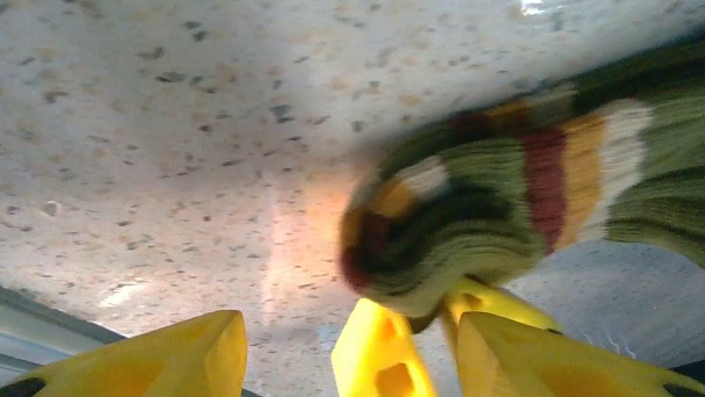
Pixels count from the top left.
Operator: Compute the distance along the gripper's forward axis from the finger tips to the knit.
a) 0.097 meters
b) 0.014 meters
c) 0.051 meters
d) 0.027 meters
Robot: d
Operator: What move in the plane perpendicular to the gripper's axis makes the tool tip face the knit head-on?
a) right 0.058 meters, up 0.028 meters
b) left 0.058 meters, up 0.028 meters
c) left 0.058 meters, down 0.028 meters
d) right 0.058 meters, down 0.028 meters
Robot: a
